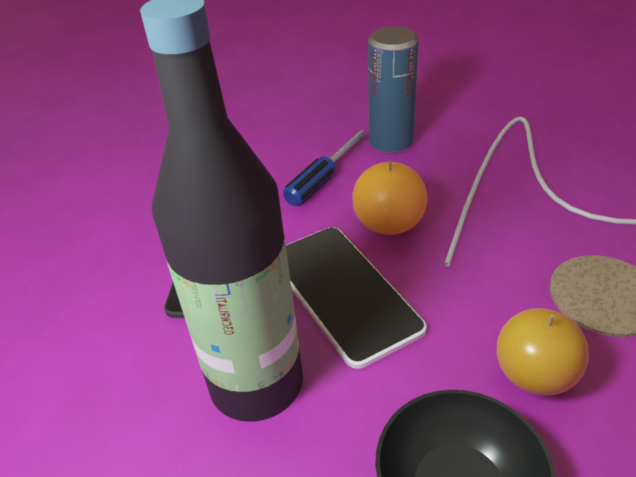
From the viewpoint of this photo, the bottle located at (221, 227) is 33.4 centimetres away.
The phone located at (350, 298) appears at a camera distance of 53.5 centimetres.
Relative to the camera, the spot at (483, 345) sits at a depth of 49.9 centimetres.
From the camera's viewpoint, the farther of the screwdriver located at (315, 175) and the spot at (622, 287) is the screwdriver located at (315, 175).
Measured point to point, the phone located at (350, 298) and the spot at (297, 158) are 23.9 centimetres apart.
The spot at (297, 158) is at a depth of 71.6 centimetres.
